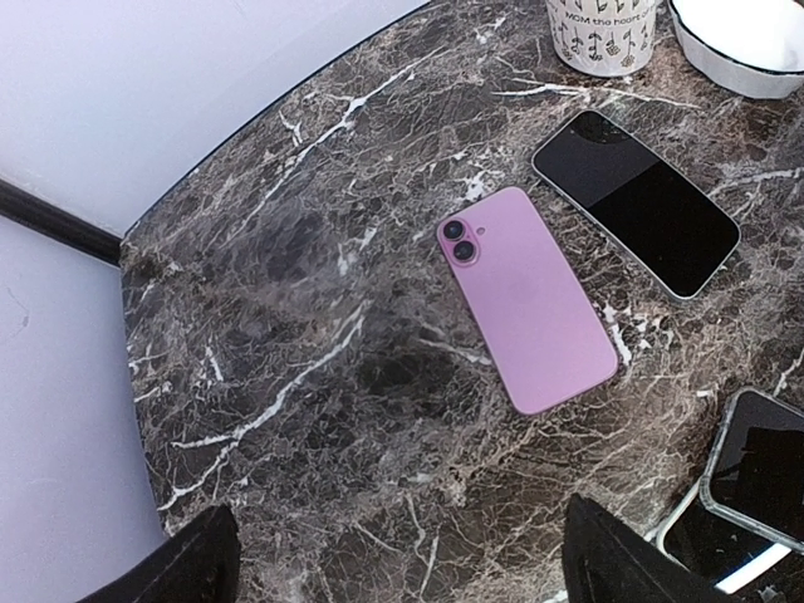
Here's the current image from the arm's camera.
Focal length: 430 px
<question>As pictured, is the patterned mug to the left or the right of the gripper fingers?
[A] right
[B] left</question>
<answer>A</answer>
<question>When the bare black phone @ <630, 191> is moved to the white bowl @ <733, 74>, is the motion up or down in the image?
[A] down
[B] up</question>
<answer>B</answer>
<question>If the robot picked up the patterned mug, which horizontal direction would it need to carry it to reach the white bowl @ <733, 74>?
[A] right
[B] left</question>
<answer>A</answer>
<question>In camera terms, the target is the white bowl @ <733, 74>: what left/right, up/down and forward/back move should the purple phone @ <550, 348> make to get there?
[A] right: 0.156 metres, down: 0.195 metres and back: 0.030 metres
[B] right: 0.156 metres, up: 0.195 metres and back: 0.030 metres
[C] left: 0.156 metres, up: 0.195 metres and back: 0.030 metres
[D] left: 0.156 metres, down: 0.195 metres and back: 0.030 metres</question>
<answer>B</answer>
